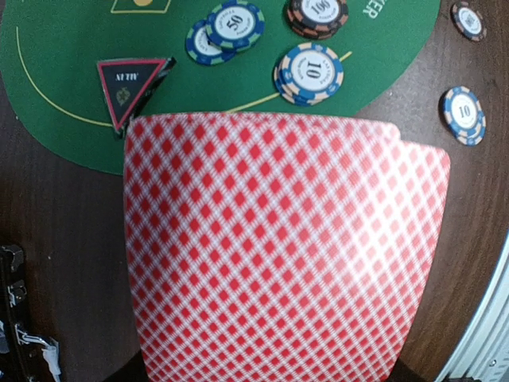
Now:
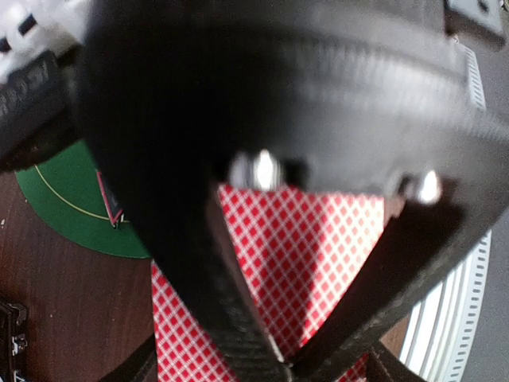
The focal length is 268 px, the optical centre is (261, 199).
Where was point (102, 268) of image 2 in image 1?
[105, 193]
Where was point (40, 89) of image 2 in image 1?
out of view
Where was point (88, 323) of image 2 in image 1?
[90, 266]
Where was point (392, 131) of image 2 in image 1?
out of view
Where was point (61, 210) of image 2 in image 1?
[56, 122]
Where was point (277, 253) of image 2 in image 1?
out of view
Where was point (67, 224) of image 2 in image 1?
[63, 139]
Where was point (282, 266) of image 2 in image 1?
out of view
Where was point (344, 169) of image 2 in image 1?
out of view
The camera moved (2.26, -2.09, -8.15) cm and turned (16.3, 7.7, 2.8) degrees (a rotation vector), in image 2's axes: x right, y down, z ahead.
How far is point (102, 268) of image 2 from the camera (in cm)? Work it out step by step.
Match in image 1: (105, 193)
Lens distortion: too large to triangulate
Estimated depth ≈ 24.4 cm
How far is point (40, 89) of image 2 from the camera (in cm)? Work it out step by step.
Match in image 1: out of view, so can't triangulate
Estimated depth ≈ 5.1 cm
